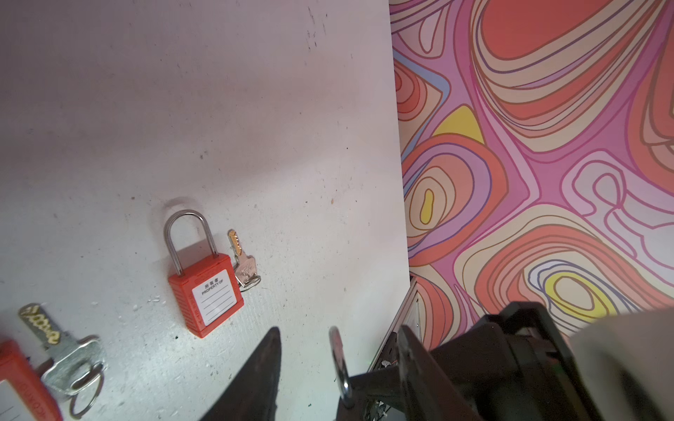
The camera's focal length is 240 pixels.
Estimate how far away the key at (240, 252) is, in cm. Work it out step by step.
Physical span ≈ 5.6 cm
Edge pixels: (233, 230), (251, 287)
Span in the image = √((251 - 233)² + (287 - 230)²) = 60 px
Distance from the camera = focal length × physical span / span in the image = 240 × 5.6 / 60 = 22.4 cm
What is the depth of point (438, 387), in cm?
6.4
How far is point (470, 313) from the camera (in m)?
0.662
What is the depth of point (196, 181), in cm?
18.7
